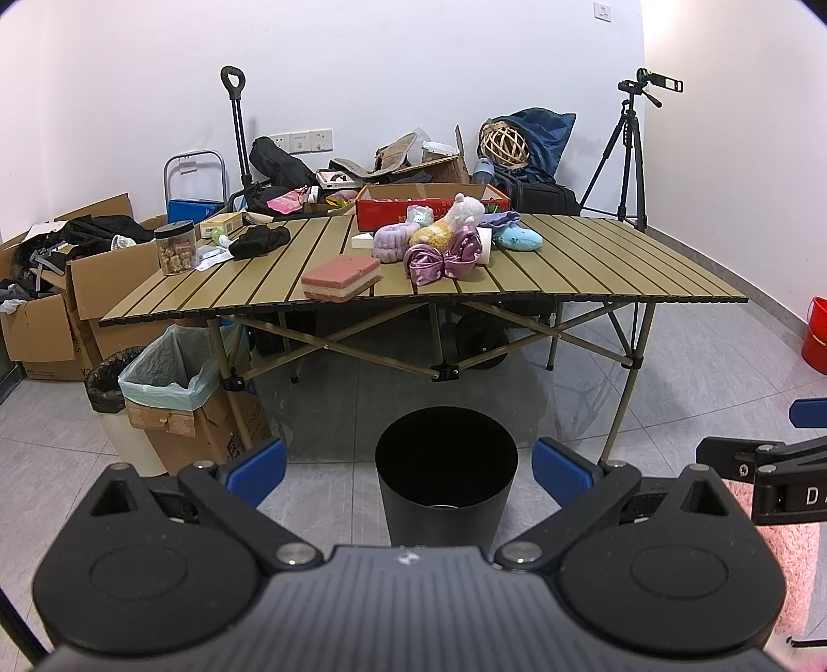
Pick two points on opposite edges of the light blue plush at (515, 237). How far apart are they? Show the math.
Physical size ≈ 9.2 cm
Edge pixels: (494, 231), (541, 246)
Size in the image = √((541 - 494)² + (246 - 231)²) = 49 px
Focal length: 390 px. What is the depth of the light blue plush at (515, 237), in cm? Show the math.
Depth = focal length · physical size / size in the image = 390 · 9.2 / 49 = 73.2 cm
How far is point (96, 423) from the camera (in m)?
0.976
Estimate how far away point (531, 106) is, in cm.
134.2
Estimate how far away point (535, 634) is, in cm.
4.0
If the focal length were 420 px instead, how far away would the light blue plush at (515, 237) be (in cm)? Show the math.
Depth = focal length · physical size / size in the image = 420 · 9.2 / 49 = 78.9 cm
